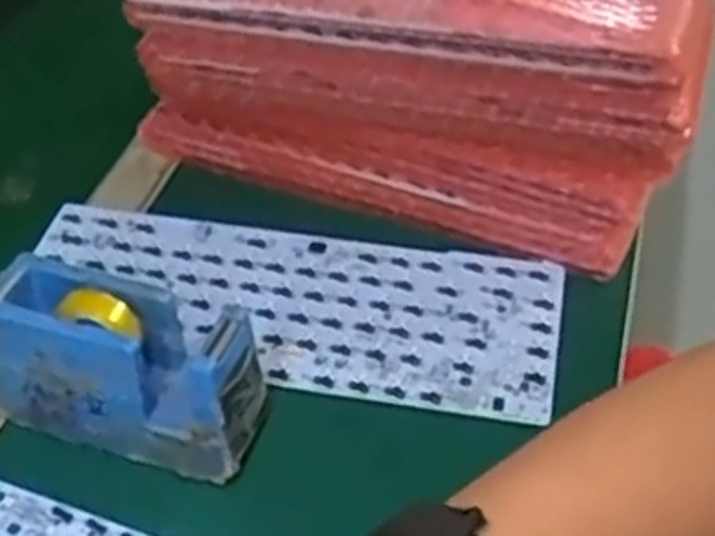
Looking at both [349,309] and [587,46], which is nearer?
[587,46]

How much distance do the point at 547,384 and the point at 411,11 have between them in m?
0.21

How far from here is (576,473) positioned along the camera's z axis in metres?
0.41

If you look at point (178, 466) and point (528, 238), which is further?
point (528, 238)

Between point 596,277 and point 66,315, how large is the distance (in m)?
0.30

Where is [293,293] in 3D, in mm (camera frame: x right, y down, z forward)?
(-37, 14, 652)

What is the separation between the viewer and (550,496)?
1.333 feet

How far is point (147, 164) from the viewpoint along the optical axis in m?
0.75

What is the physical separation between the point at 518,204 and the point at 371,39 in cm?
13.0

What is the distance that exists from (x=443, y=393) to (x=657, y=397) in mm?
183

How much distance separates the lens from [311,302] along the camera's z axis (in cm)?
64.6

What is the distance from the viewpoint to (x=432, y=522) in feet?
1.24

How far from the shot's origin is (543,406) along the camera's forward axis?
23.15 inches

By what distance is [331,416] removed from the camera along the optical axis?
60.6 cm

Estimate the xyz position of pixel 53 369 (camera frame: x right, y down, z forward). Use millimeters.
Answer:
(-144, 48, 543)

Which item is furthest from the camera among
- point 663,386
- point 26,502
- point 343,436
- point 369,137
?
point 369,137

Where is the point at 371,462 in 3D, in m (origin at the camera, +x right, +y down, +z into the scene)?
(0.007, 0.104, 0.618)

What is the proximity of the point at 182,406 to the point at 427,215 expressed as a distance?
213 millimetres

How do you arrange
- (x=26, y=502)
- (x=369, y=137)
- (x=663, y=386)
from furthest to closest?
(x=369, y=137) > (x=26, y=502) > (x=663, y=386)

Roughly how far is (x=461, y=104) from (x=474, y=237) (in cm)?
9.1

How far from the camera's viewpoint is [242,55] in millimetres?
646

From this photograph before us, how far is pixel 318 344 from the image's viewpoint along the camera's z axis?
24.52 inches

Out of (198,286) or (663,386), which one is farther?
(198,286)
